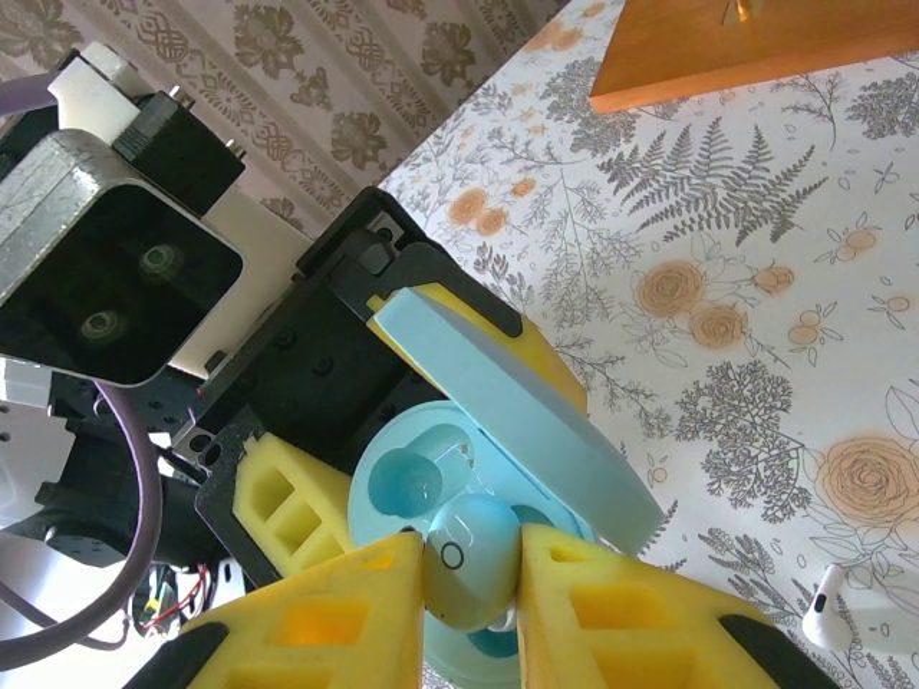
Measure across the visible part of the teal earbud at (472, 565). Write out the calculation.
Actual size ≈ 2.0 cm
Endpoints: (472, 494), (472, 630)
Size in pixels = 630 - 494 = 136 px
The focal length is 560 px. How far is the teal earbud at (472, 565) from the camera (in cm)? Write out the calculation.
Distance = focal length × actual size / size in pixels = 560 × 2.0 / 136 = 8.2 cm
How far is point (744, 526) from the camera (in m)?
0.258
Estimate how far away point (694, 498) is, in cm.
27.6
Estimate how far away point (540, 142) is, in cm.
48.5
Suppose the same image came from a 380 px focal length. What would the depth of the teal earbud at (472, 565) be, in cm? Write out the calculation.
Distance = focal length × actual size / size in pixels = 380 × 2.0 / 136 = 5.6 cm
